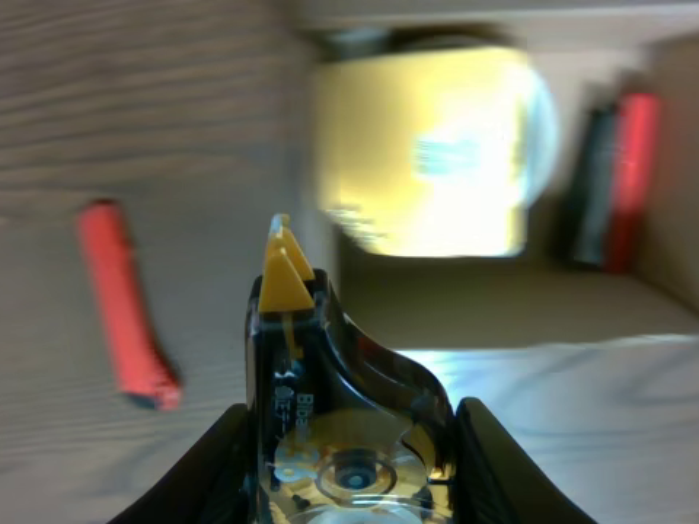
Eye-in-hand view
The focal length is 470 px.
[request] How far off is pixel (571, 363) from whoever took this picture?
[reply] Somewhere near 13.1 in.
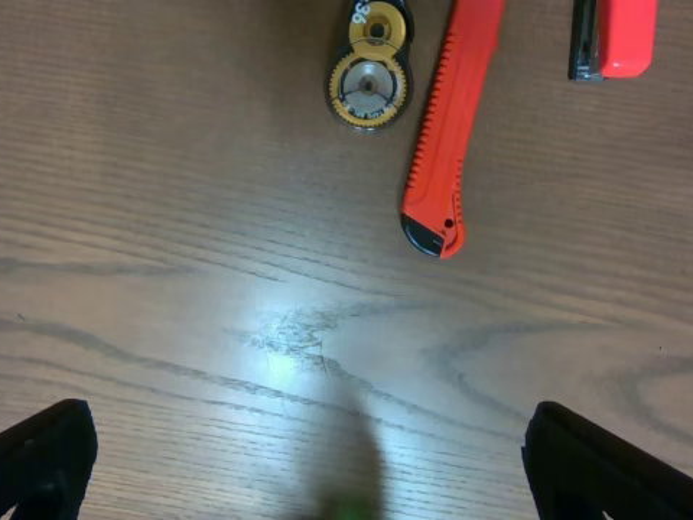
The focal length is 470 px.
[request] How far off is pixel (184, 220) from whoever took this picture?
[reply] Somewhere near 10.7 in.
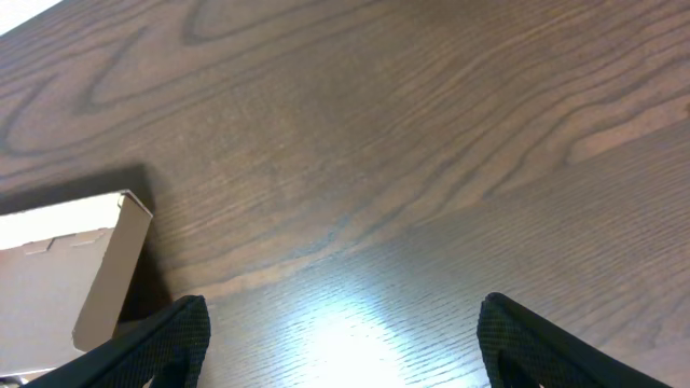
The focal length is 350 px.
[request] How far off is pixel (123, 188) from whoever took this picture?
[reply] Somewhere near 14.3 in.
